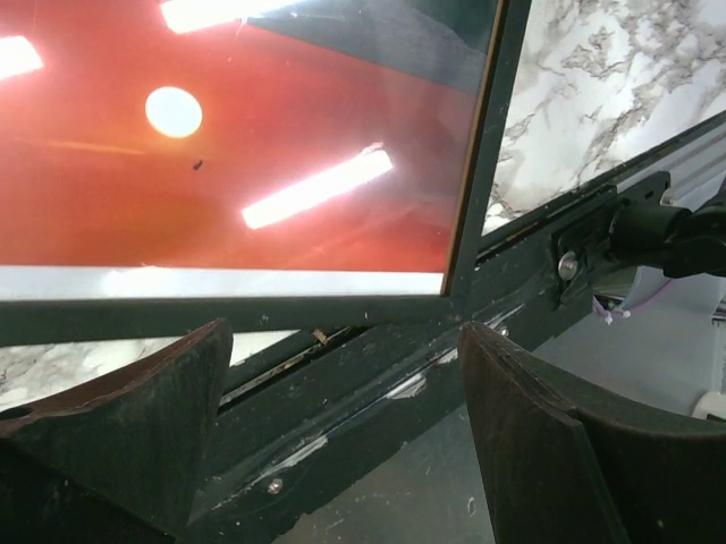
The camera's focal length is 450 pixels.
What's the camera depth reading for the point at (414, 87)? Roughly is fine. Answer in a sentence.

The z-distance from the camera to the point at (414, 87) is 298 mm.

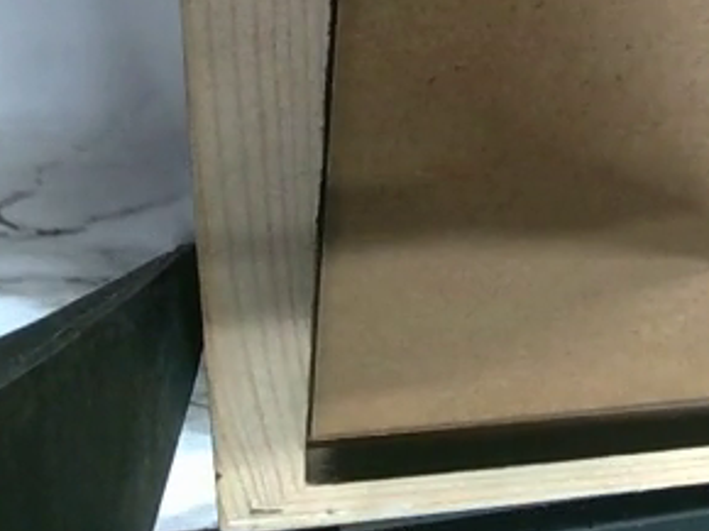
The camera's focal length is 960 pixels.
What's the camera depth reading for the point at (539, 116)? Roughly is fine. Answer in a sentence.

The z-distance from the camera to the point at (539, 116) is 131 mm.

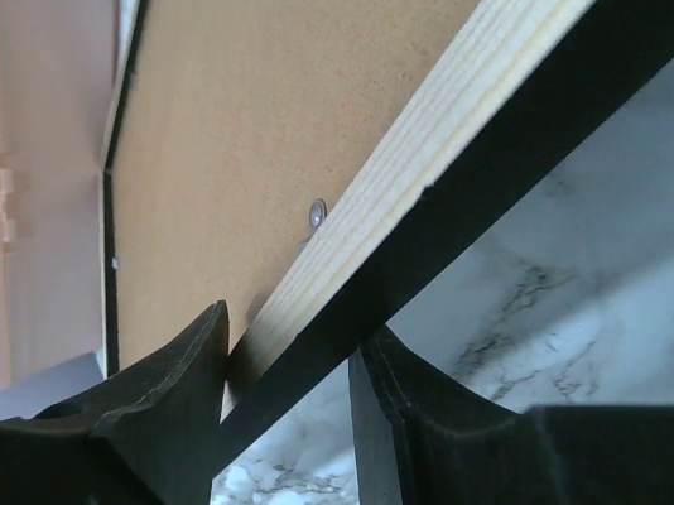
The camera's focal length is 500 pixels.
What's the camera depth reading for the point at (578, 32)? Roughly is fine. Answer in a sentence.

The z-distance from the camera to the point at (578, 32) is 63 mm.

